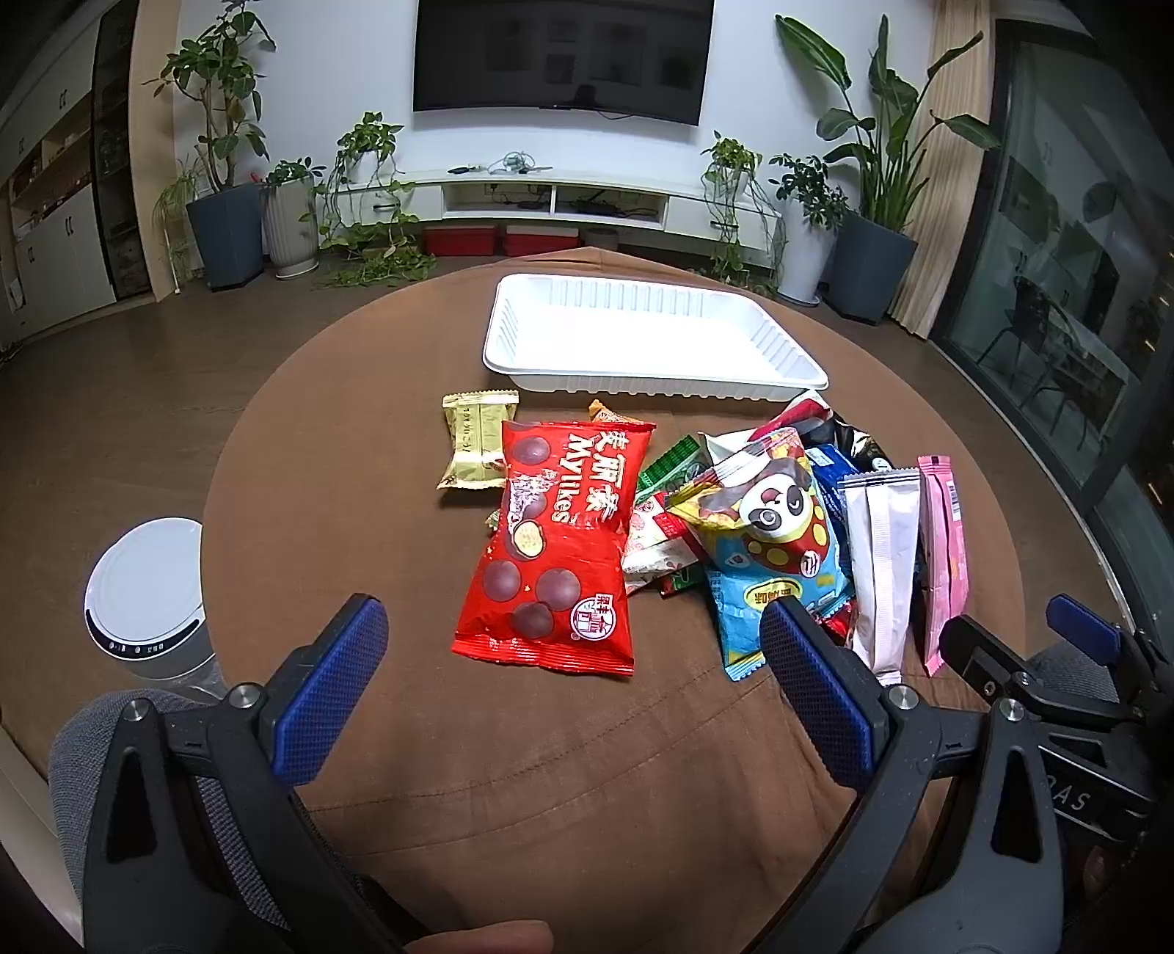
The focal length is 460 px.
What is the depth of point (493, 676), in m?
0.21
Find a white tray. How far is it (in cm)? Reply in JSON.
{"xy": [646, 337], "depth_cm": 48.6}
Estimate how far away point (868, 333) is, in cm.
191.6
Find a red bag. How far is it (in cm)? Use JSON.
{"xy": [557, 539], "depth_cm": 22.1}
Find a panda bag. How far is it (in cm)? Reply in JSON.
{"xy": [770, 542], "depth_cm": 21.4}
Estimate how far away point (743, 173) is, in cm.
163.9
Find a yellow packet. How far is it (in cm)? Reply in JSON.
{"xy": [476, 447], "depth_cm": 30.4}
